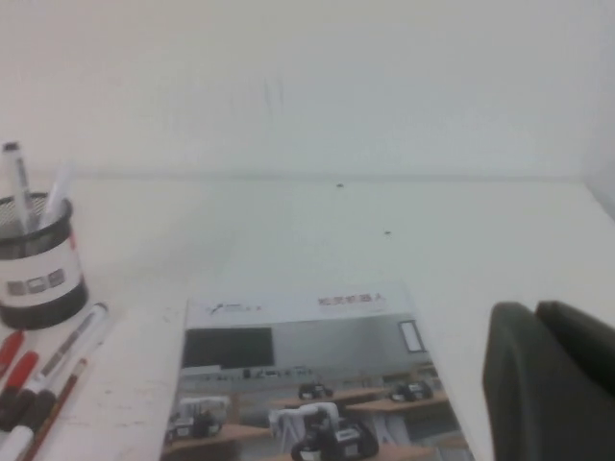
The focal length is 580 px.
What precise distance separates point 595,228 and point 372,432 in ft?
1.345

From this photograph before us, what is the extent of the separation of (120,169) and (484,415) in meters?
0.591

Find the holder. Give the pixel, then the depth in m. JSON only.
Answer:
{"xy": [36, 274], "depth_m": 0.518}

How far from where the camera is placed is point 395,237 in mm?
666

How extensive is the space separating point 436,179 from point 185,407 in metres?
0.489

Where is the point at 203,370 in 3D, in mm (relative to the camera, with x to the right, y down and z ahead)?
(-81, 112, 489)

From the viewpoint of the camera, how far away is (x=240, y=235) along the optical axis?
67.9 centimetres

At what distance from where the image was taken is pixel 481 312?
546 mm

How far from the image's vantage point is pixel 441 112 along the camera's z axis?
2.462 feet

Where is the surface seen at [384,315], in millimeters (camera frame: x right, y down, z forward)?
(80, 74, 546)

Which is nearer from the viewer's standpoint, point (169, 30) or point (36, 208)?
point (36, 208)

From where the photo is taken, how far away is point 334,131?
77.2 cm

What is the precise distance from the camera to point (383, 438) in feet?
1.390

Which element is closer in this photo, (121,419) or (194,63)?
(121,419)

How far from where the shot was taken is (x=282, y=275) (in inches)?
23.89

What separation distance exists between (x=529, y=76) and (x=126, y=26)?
1.632 ft

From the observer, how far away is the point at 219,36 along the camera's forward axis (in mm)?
713

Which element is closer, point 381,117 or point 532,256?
point 532,256

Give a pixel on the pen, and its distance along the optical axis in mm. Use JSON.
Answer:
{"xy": [59, 196], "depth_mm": 541}
